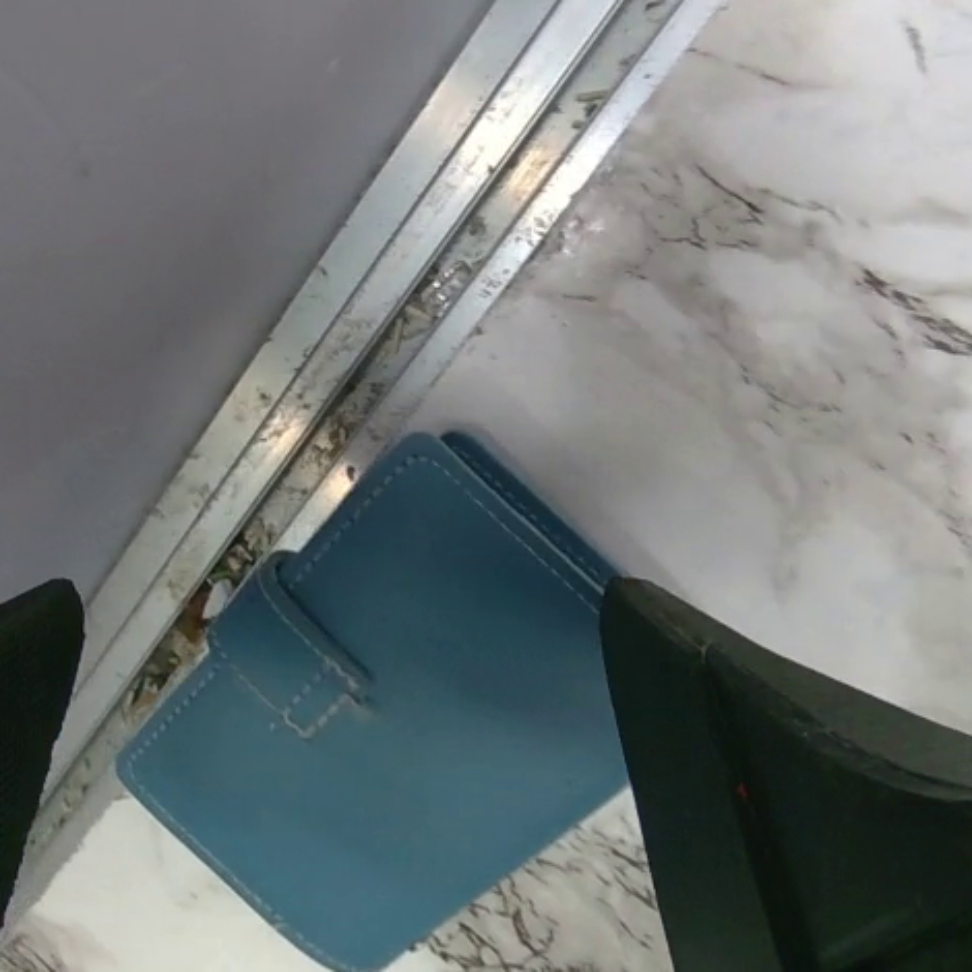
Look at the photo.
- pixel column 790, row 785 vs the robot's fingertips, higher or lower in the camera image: lower
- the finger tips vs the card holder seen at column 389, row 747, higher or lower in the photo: higher
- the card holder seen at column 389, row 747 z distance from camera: 6.8 inches
